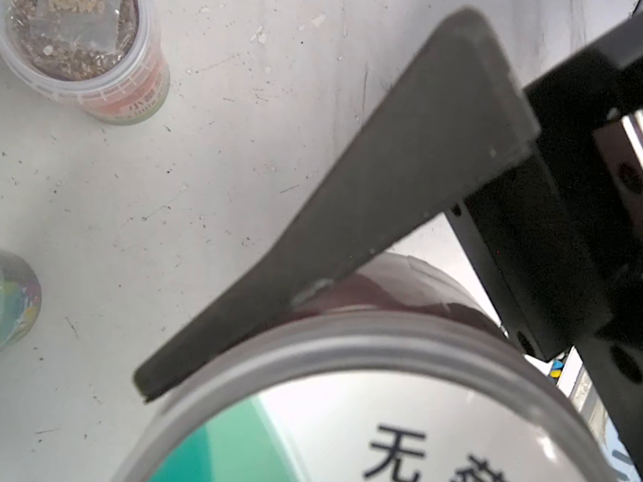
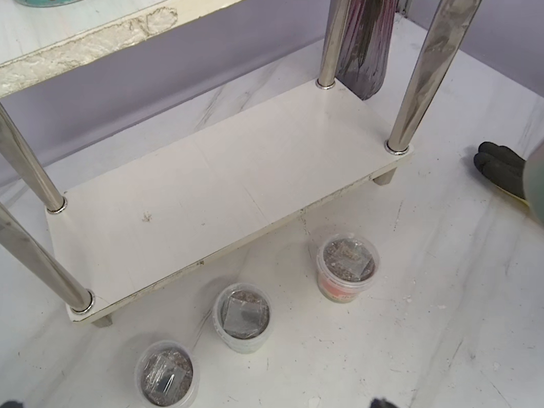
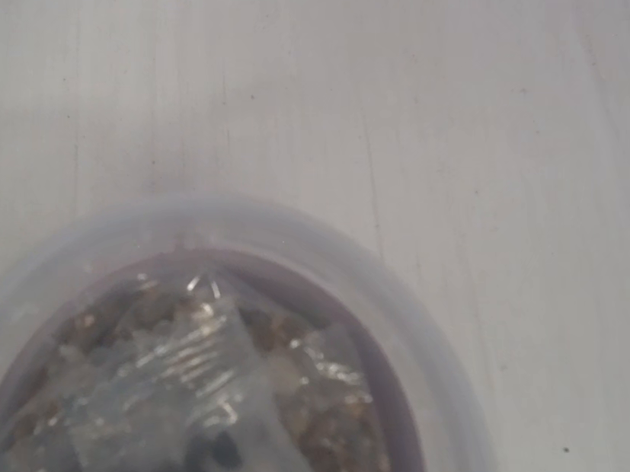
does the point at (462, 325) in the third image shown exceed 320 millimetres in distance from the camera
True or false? False
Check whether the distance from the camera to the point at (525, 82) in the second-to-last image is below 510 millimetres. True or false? False
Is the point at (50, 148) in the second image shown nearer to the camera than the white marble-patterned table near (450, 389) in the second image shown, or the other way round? The white marble-patterned table near (450, 389) in the second image shown
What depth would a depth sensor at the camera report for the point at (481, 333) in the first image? Roughly 78 millimetres
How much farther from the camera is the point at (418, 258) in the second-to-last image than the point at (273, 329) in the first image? 423 millimetres
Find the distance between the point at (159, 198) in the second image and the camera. Roughly 466 millimetres
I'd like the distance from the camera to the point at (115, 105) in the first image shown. Roughly 296 millimetres
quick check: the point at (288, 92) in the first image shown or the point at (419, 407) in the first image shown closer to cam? The point at (419, 407) in the first image shown
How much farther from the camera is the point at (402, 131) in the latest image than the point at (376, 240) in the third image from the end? 72 millimetres
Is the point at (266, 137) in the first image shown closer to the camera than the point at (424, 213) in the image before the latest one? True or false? True
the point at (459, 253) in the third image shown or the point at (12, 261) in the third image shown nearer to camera The point at (12, 261) in the third image shown
